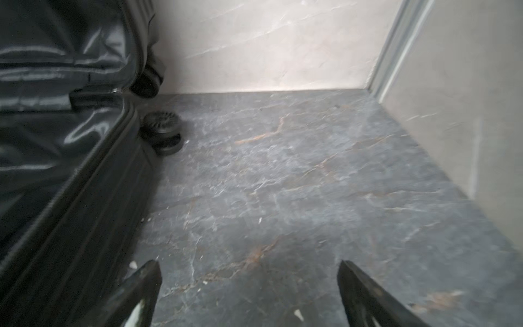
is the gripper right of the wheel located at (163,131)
yes
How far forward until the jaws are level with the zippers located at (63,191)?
around 3.7 centimeters
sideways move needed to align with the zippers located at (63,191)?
12.6 centimeters left
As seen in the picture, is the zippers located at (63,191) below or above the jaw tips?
above
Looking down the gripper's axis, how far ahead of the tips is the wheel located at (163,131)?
around 18.1 centimeters
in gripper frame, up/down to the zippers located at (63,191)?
1.9 centimeters up
